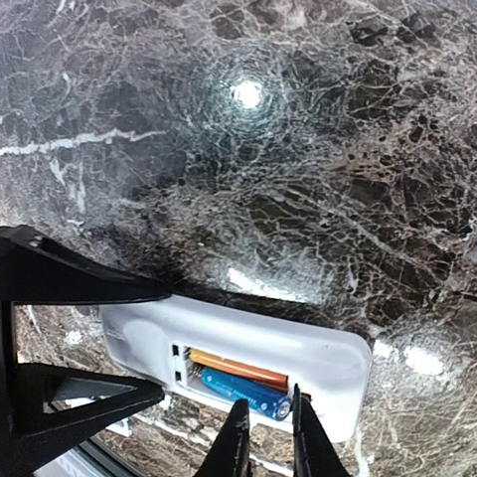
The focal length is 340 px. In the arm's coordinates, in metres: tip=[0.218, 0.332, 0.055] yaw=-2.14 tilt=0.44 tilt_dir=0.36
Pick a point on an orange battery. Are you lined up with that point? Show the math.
Orange battery: pixel (273, 380)
Where the gripper would land: (295, 371)
Error right in the picture ≈ -0.008 m
Error up in the picture ≈ -0.005 m
Picture right, in the arm's axes = (cos(yaw), sin(yaw)) = (cos(-2.14), sin(-2.14)) = (-0.539, -0.842)
Picture up, in the arm's axes = (-sin(yaw), cos(yaw)) = (0.842, -0.539)
Move = error right * picture right + error up * picture up = -0.008 * (-0.539, -0.842) + (-0.005) * (0.842, -0.539) = (0.000, 0.009) m
New position = tip + move = (0.218, 0.332) + (0.000, 0.009) = (0.218, 0.341) m
Distance to move = sqrt(0.000^2 + 0.009^2) = 0.009 m
Lined up (within 0.02 m)? 0.009 < 0.02, so yes
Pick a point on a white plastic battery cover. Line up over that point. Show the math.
White plastic battery cover: pixel (324, 360)
Where the gripper would land: (295, 371)
Error right in the picture ≈ 0.009 m
Error up in the picture ≈ 0.006 m
Picture right, in the arm's axes = (cos(yaw), sin(yaw)) = (cos(-2.14), sin(-2.14)) = (-0.539, -0.842)
Picture up, in the arm's axes = (-sin(yaw), cos(yaw)) = (0.842, -0.539)
Move = error right * picture right + error up * picture up = 0.009 * (-0.539, -0.842) + 0.006 * (0.842, -0.539) = (0.000, -0.011) m
New position = tip + move = (0.218, 0.332) + (0.000, -0.011) = (0.218, 0.321) m
Distance to move = sqrt(0.000^2 + (-0.011)^2) = 0.011 m
Lined up before moving (within 0.02 m)? 0.011 < 0.02, so yes
